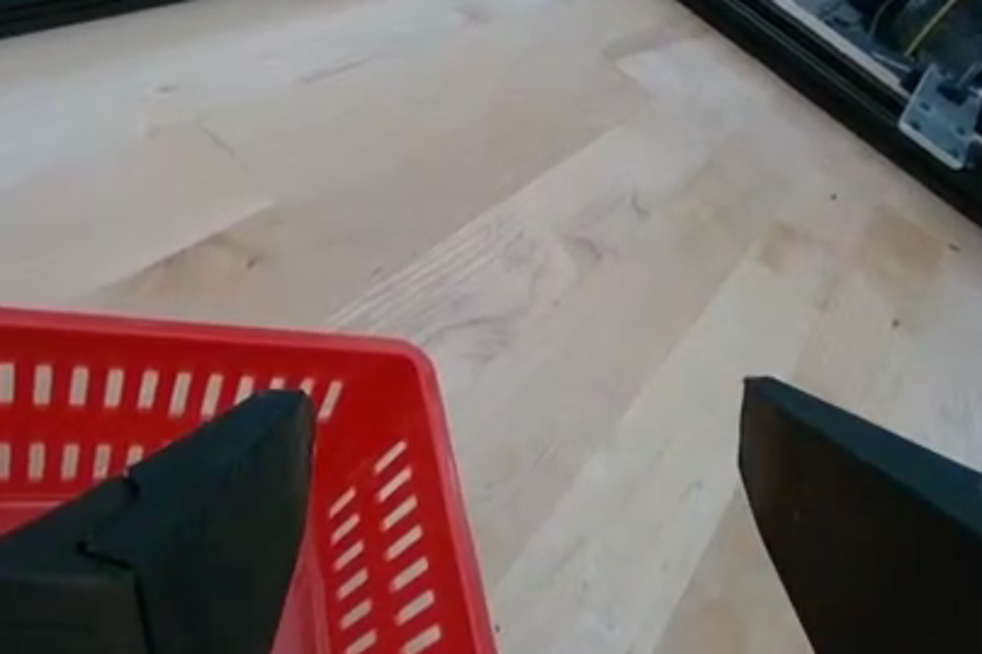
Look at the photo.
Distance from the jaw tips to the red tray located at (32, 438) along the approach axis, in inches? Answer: 2.1
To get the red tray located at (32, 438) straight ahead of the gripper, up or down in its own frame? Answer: down
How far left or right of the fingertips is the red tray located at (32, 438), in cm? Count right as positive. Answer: -10.3
